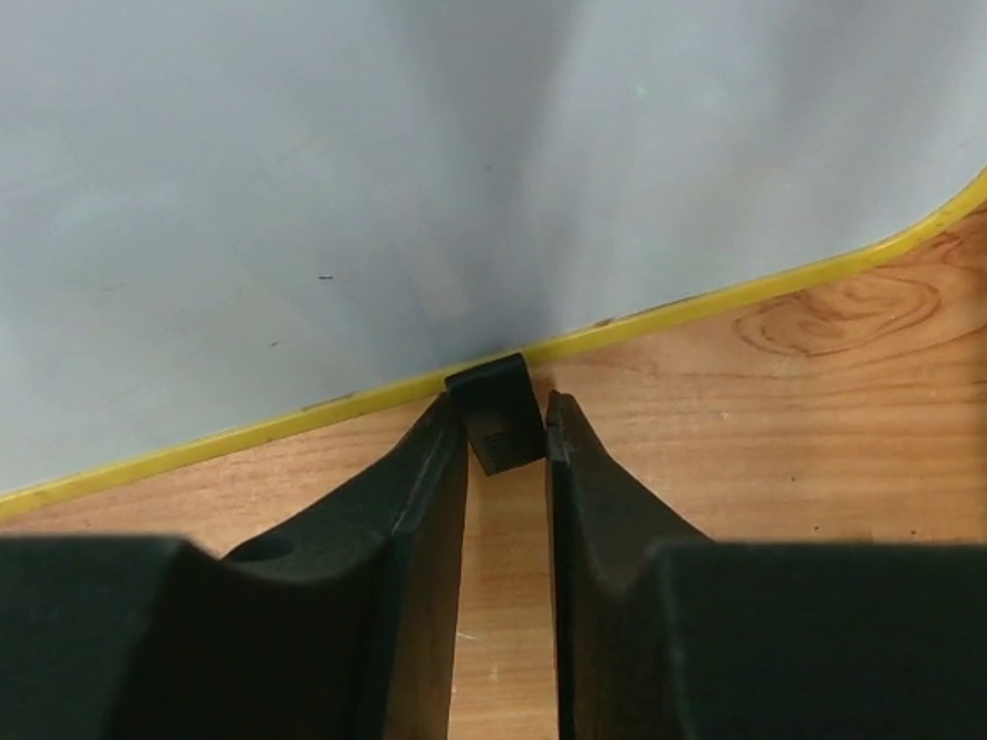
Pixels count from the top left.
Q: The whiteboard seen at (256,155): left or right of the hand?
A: I'd say left.
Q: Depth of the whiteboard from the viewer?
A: Its depth is about 3.0 in.
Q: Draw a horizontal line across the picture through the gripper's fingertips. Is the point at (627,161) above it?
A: Yes.
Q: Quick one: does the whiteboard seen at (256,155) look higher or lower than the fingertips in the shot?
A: The whiteboard seen at (256,155) is higher in the shot.
